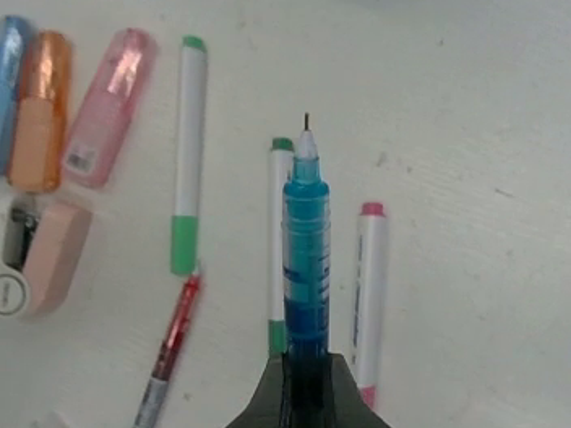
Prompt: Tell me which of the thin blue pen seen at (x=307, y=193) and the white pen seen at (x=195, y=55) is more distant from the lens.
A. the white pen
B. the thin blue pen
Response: A.

